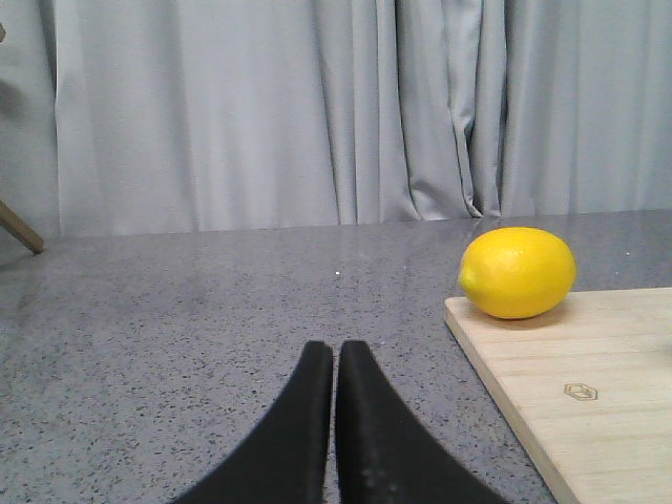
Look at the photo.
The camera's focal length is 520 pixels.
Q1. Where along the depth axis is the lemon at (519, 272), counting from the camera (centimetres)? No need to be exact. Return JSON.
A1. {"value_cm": 34}

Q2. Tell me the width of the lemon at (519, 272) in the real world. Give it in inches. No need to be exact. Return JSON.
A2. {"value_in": 3}

